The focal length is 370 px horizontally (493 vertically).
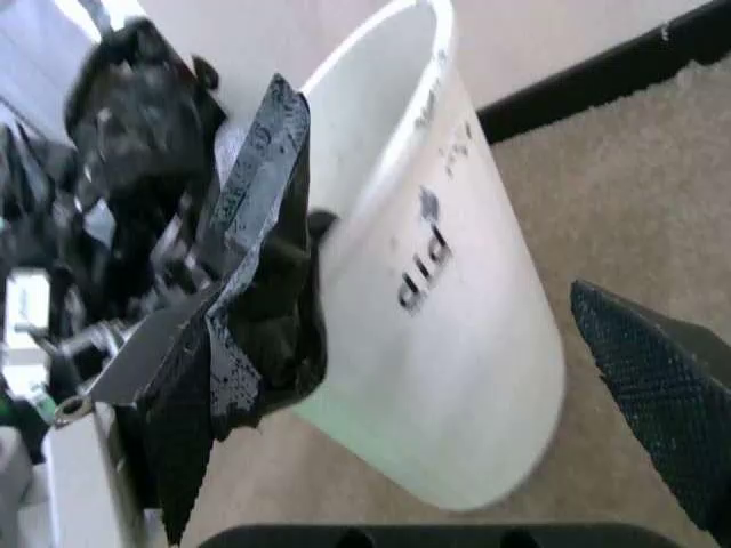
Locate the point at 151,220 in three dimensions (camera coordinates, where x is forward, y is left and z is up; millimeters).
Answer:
(739, 420, 88)

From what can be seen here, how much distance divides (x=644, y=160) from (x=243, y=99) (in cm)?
73.2

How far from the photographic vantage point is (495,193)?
0.24 metres

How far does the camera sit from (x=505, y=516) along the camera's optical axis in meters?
0.33

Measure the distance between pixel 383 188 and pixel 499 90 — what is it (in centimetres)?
45.7

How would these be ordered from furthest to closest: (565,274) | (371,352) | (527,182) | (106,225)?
(106,225)
(527,182)
(565,274)
(371,352)

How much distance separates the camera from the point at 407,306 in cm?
20.2

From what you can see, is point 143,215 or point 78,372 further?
point 143,215

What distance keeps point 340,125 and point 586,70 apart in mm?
332

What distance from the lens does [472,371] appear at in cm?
24.0

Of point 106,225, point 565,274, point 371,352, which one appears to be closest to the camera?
point 371,352

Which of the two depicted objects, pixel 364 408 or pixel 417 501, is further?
pixel 417 501

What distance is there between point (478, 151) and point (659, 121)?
0.33m

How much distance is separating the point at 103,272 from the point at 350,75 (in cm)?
64.0

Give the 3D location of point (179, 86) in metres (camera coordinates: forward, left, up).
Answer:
(0.805, 0.396, 0.317)

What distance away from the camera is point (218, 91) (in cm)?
83.3

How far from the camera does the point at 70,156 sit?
1054 mm

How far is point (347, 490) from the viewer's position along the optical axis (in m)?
0.45

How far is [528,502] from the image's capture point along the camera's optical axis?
0.32 metres

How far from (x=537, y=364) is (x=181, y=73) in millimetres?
861

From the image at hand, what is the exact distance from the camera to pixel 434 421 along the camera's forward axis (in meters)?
0.25

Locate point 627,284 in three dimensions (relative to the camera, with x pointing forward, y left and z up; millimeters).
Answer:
(351, -256, -4)

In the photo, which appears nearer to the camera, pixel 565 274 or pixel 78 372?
pixel 78 372
